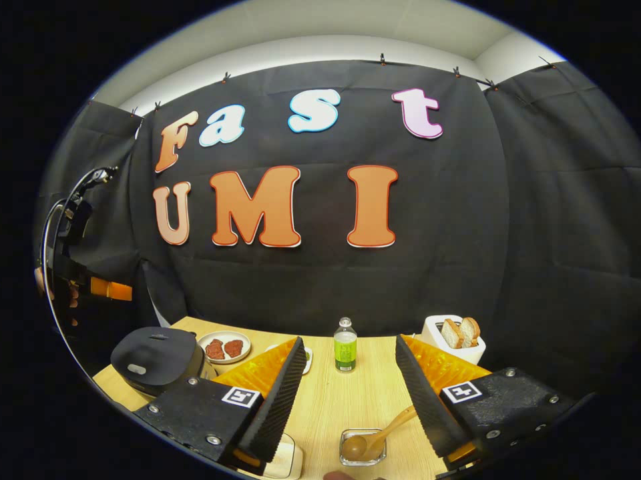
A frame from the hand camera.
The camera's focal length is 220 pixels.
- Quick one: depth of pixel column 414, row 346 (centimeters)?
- Roughly 11 cm.
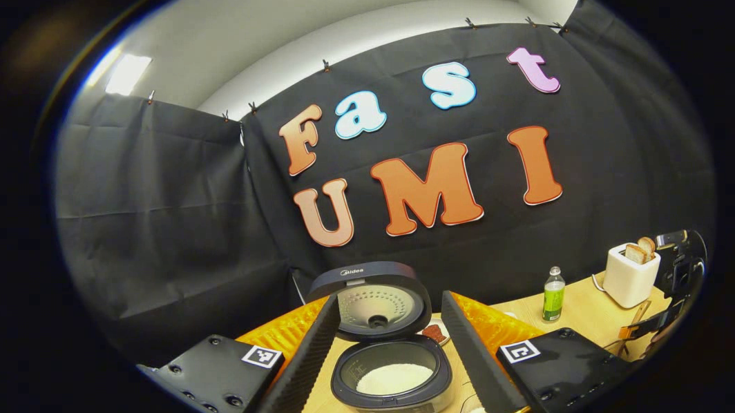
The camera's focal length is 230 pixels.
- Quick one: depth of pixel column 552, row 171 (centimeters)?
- Roughly 53 cm.
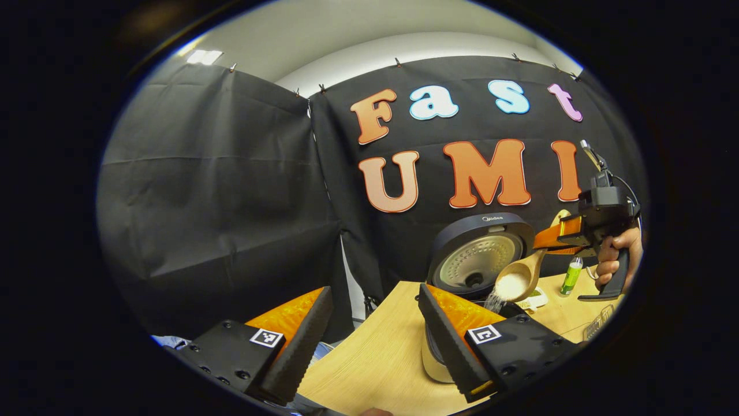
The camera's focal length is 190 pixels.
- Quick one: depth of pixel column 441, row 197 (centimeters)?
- Roughly 76 cm.
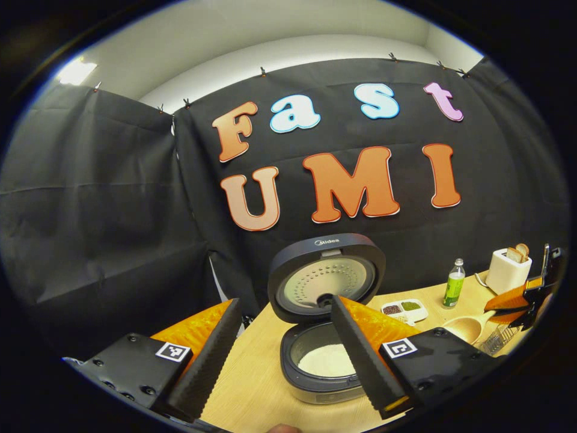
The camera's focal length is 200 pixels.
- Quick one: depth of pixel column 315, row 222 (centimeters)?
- Roughly 79 cm.
